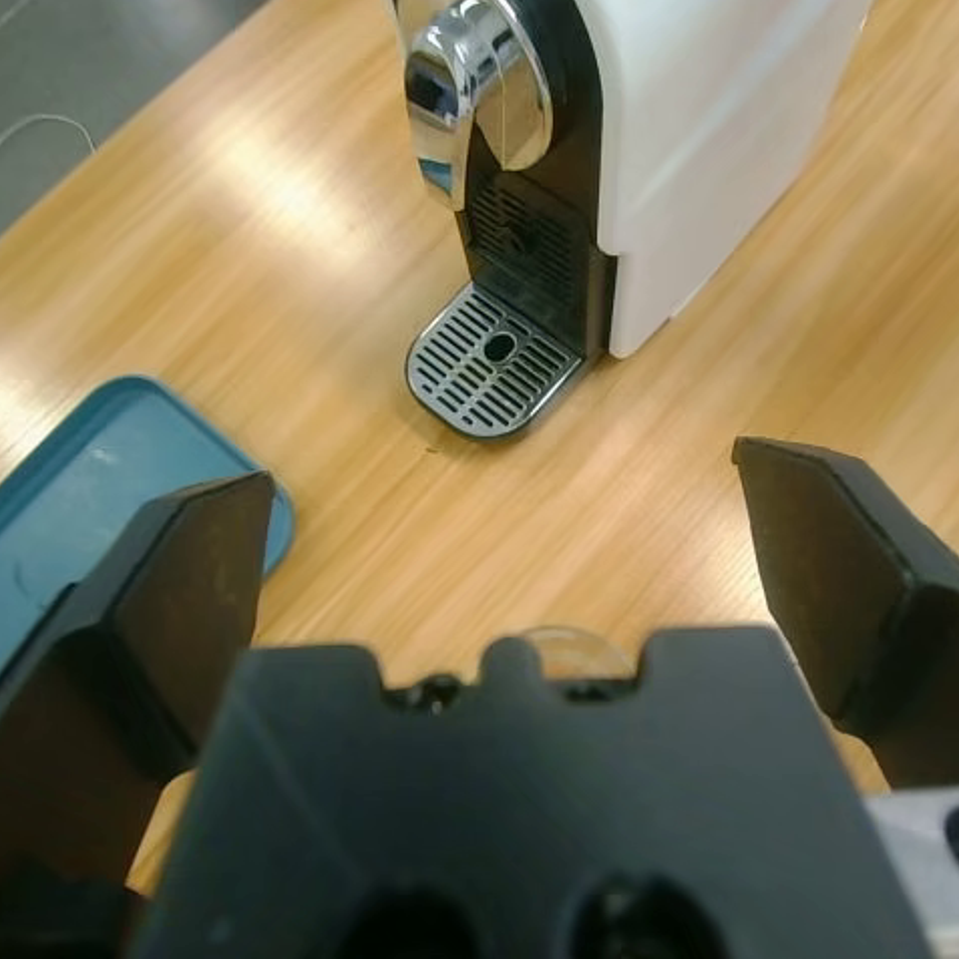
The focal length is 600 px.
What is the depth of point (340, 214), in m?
0.400
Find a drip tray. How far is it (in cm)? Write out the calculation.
Pixel: (485, 370)
Opposite edges: (450, 422), (523, 319)
Size in pixels = sqrt((523 - 450)^2 + (422 - 319)^2) = 126 px
Actual size ≈ 7.2 cm
Distance from the camera = focal length * actual size / size in pixels = 600 * 7.2 / 126 = 34.3 cm
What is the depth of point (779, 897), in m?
0.040
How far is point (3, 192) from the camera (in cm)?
150.4
